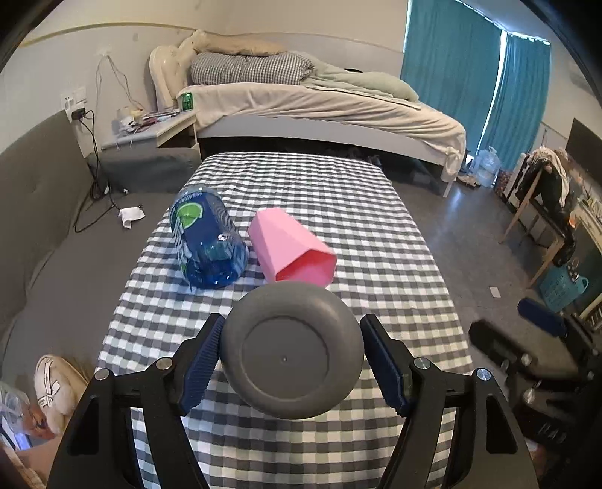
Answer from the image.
Estimate depth: the checked table located at (x=376, y=233). I need it in m. -> 0.313
Is the separation between pixel (x=438, y=160) and the camera under 0.72 m? -> no
Could you estimate how far pixel (x=356, y=140) is from the camera in m? -> 1.277
